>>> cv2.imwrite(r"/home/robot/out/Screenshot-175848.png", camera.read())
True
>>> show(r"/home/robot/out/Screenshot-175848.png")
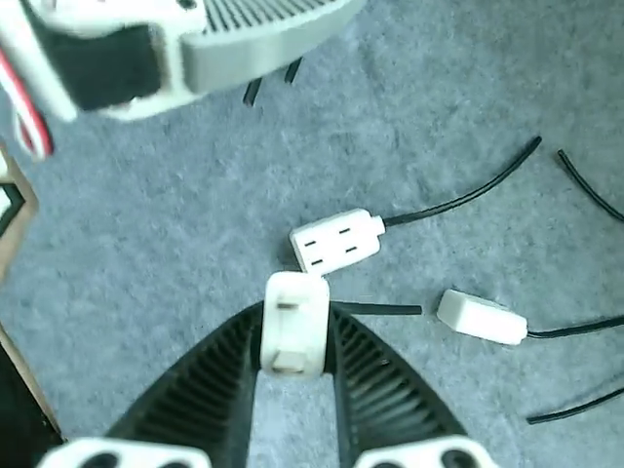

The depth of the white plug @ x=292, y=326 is 12 centimetres.
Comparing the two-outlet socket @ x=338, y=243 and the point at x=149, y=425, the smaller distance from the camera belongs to the point at x=149, y=425.
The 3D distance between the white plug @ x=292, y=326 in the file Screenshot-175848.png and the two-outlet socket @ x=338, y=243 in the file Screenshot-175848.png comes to 14 centimetres.
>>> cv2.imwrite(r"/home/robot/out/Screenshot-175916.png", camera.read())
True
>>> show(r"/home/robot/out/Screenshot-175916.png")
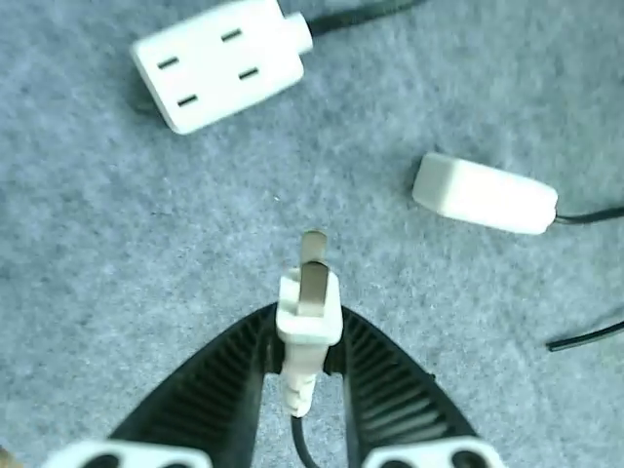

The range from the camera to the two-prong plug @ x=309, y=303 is 11 centimetres.
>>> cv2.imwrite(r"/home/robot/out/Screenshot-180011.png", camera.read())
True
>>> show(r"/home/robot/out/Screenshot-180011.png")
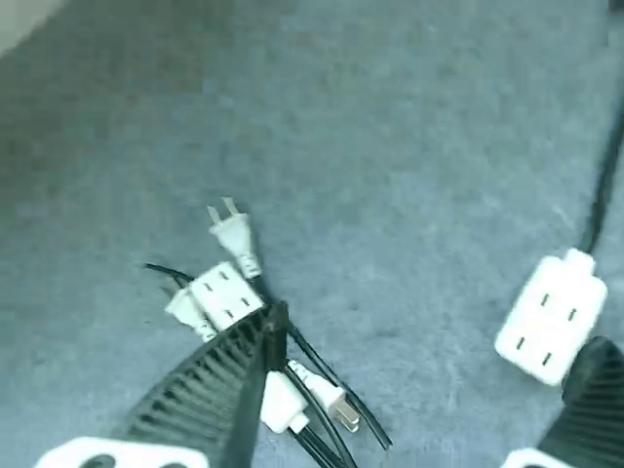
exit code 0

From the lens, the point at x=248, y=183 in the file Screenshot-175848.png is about 26 centimetres away.
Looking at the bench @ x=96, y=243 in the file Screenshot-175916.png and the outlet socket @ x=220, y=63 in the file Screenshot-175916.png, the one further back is the bench.
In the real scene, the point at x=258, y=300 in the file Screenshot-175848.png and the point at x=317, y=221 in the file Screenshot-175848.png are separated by 6 centimetres, point to point.
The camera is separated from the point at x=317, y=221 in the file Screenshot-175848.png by 26 centimetres.
